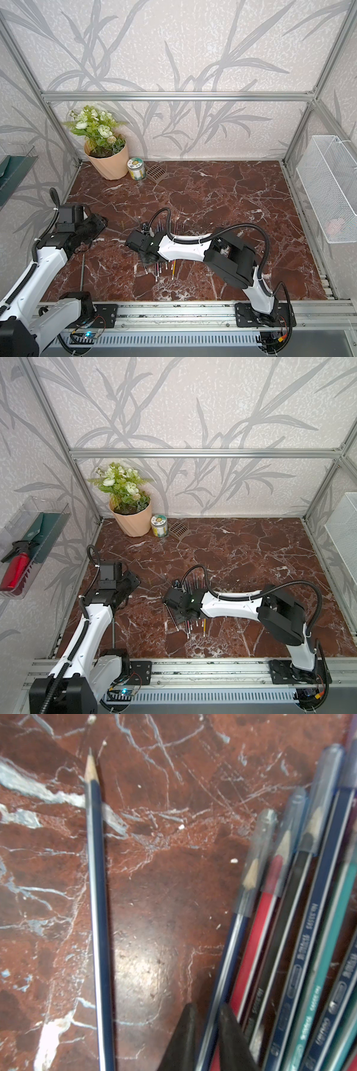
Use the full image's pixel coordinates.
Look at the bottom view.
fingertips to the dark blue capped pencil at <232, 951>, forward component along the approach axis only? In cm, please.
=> 1.4
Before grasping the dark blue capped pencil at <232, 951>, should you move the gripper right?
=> yes
